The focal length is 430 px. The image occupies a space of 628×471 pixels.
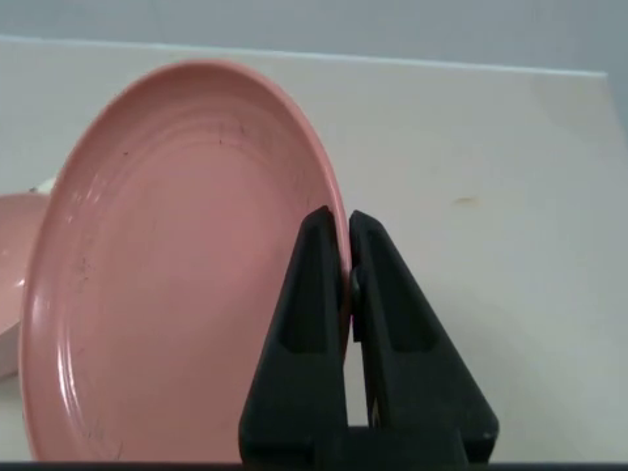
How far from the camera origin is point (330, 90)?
1.760 feet

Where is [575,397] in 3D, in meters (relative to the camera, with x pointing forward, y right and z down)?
(0.256, 0.156, 0.097)

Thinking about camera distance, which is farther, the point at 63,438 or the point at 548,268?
the point at 548,268

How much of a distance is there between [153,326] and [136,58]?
61.7 centimetres

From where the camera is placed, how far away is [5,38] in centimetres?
74.1

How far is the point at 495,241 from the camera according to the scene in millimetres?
346

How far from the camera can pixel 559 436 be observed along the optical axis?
0.242 metres

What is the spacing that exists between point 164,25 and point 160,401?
25.81 inches

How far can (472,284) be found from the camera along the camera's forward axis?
0.319 meters

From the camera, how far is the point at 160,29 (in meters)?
0.663

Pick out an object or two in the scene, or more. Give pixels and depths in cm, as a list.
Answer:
- plate [172, 262]: 16.3 cm

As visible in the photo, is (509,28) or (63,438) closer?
(63,438)

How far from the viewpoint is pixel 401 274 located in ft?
0.314

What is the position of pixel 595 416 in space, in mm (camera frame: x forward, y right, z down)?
(248, 163, 105)

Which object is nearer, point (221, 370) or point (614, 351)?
point (221, 370)

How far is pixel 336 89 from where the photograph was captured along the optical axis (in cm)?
53.8

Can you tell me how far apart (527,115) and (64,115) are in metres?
0.561

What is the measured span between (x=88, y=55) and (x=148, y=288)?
2.183 feet
